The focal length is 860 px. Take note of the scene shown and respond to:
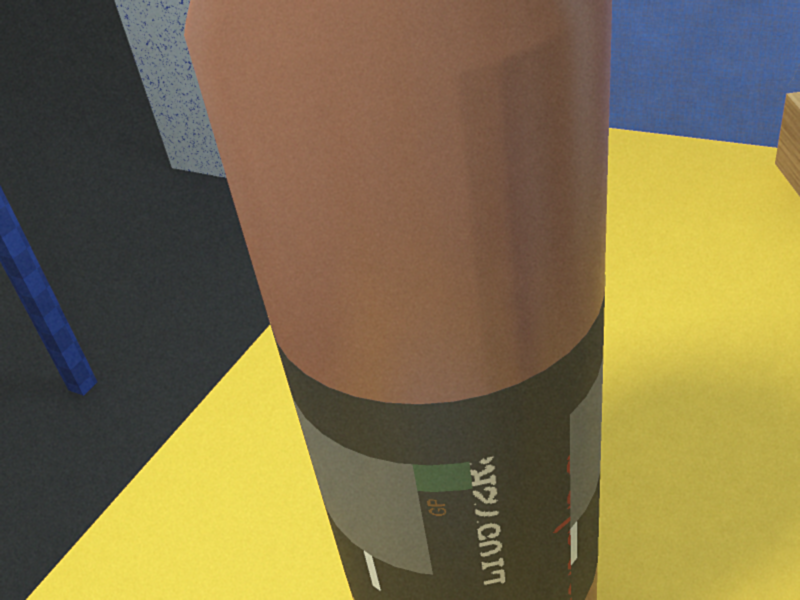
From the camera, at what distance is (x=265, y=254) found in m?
0.186

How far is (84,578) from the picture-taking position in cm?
35.5

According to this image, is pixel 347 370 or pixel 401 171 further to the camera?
pixel 347 370

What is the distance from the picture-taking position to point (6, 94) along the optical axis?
2.837m

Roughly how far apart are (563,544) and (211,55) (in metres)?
0.164

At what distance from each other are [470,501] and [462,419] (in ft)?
0.098

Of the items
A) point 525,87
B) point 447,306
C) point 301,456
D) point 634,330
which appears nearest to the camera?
point 525,87

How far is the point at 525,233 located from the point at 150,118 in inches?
100.59

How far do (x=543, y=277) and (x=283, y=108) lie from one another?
64 millimetres

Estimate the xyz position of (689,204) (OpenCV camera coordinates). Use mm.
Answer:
(169, -56, 503)

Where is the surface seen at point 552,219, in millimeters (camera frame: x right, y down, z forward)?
(31, -16, 172)

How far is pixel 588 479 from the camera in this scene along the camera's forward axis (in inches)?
9.45

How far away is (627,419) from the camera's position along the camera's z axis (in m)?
0.383

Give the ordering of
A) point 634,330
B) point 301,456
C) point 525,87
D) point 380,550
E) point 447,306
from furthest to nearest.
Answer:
point 634,330 → point 301,456 → point 380,550 → point 447,306 → point 525,87

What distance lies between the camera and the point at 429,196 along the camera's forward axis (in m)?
0.158

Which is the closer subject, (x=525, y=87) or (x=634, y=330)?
(x=525, y=87)

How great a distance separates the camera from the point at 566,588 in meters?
0.258

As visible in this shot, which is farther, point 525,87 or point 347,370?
point 347,370

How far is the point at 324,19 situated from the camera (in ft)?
0.471

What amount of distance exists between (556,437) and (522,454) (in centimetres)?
1.1

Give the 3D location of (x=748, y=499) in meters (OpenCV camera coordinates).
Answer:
(0.139, 0.080, 0.343)

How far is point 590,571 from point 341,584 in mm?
109

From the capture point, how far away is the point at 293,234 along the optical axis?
0.173 metres
